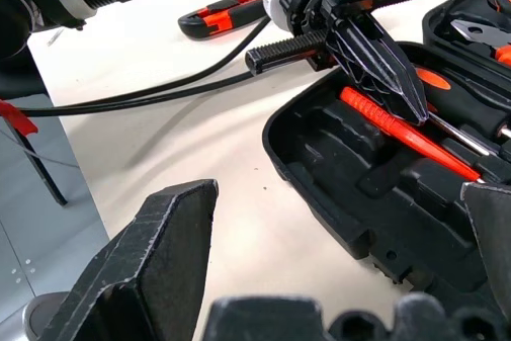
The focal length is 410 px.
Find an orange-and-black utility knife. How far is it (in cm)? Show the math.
Pixel: (232, 13)
Endpoints: (217, 2), (227, 31)
Size in pixels = √((227 − 217)² + (31 − 2)²) = 31 px
Physical size ≈ 2.9 cm
Depth = focal length × physical size / size in pixels = 410 × 2.9 / 31 = 38.4 cm
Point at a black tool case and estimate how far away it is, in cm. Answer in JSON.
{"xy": [387, 202], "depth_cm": 22.5}
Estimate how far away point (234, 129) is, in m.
0.295
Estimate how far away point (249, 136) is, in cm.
28.8
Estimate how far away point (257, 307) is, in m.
0.050
